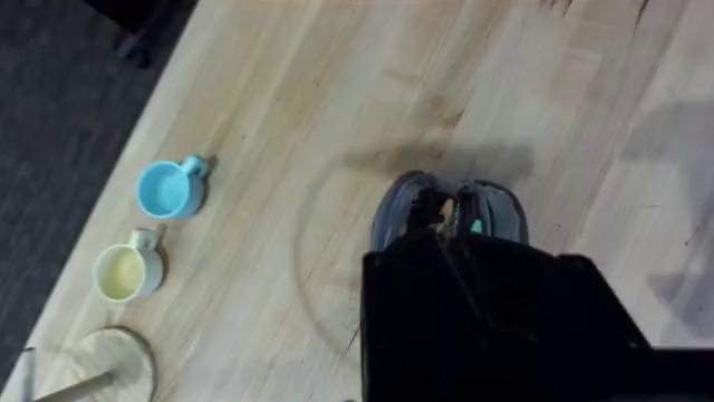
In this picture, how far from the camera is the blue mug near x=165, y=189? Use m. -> 0.418 meters
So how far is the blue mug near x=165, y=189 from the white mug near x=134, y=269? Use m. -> 0.088 meters
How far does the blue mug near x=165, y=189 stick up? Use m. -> 0.042 meters
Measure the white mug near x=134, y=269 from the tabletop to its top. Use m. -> 0.042 meters
